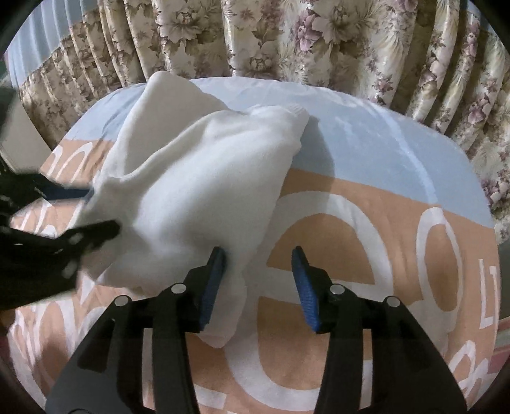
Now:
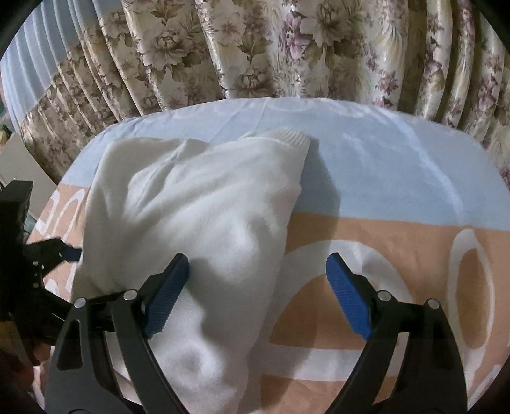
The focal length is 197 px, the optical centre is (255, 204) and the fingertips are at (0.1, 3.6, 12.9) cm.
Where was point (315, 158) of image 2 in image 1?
[311, 131]
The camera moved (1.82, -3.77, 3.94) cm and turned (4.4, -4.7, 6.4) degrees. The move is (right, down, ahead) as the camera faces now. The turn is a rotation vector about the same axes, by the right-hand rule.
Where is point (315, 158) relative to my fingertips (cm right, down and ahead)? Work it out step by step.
Same point in image 1: (311, 131)
Lens distortion: too large to triangulate
Estimated depth ≈ 21.9 cm
Right of the camera ≈ 7.1 cm
Down from the camera ≈ -5.3 cm
From the fingertips = (right, down, depth) - fingertips = (7.1, -5.3, 21.9) - (0.1, 3.6, 12.9) = (7.0, -8.9, 9.0) cm
Would the fingertips close on that exact spot? no
